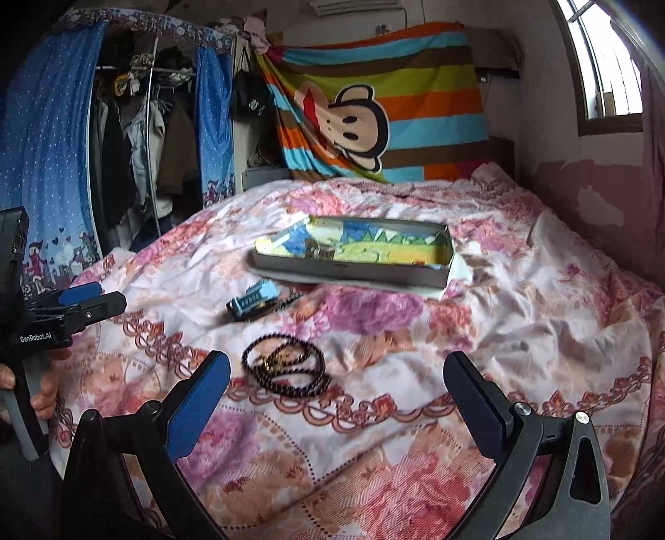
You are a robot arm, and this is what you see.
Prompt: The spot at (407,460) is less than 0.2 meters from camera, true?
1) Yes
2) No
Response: 1

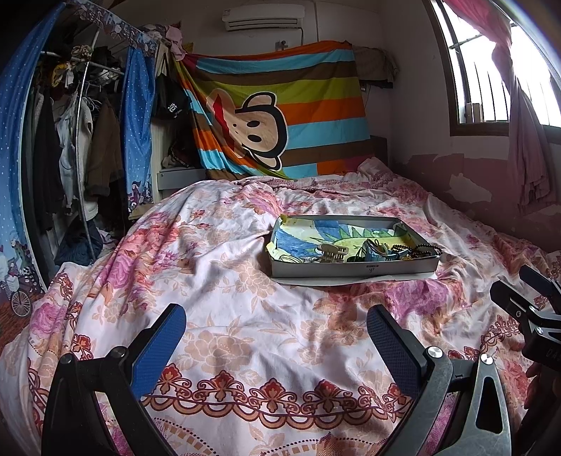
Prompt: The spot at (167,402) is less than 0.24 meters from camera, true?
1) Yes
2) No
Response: 1

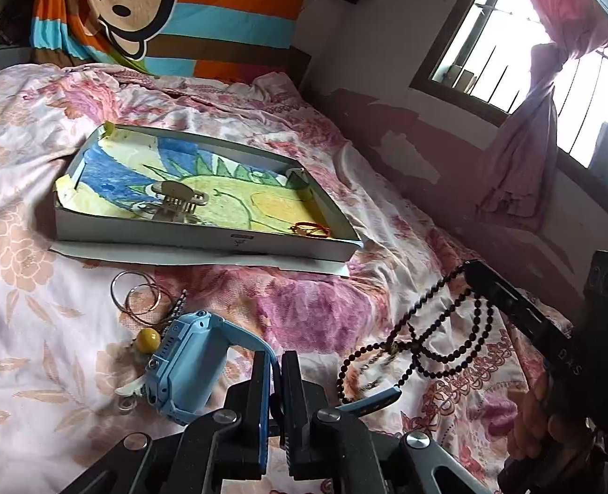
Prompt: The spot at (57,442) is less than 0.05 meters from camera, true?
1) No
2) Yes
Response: 1

